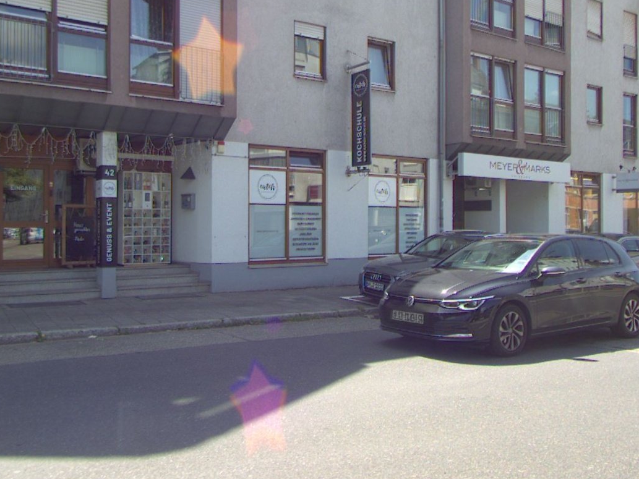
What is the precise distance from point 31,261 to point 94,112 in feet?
10.3

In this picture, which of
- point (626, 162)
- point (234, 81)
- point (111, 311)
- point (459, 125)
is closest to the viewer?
point (111, 311)

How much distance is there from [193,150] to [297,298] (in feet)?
13.1

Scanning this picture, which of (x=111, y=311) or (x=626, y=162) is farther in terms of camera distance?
(x=626, y=162)

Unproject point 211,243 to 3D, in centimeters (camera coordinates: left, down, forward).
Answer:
(233, 9, 1283)

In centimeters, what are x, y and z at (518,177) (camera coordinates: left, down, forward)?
(-640, -196, 2060)

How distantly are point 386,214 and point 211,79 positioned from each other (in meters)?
6.13

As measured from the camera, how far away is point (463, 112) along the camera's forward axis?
16.8 m

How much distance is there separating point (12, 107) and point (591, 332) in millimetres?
9816

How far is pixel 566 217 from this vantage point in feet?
78.3

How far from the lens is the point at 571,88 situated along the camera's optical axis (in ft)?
68.7

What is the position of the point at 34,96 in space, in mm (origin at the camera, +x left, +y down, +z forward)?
(4951, -2385, 10070)

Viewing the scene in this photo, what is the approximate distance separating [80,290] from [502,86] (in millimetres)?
13140

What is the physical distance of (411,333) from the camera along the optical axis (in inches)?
337

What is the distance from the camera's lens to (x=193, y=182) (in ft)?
42.6

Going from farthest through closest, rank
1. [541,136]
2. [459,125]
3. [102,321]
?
[541,136]
[459,125]
[102,321]

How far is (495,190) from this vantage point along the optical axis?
61.4ft

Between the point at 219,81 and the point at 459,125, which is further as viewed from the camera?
the point at 459,125

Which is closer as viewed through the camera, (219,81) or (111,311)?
(111,311)

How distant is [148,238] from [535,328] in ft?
26.9

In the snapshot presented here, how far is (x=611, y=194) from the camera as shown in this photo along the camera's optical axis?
2259 centimetres

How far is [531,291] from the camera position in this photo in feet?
25.9

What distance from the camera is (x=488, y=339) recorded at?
26.8ft
